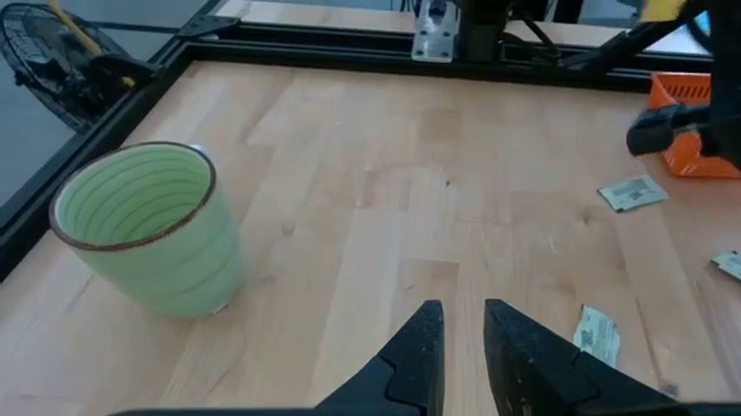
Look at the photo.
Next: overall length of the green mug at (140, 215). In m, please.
About 0.113 m
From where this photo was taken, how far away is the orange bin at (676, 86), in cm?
About 44.7 cm
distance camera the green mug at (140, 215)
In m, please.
About 0.284 m
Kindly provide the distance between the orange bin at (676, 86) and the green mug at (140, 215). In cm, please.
About 51.3 cm
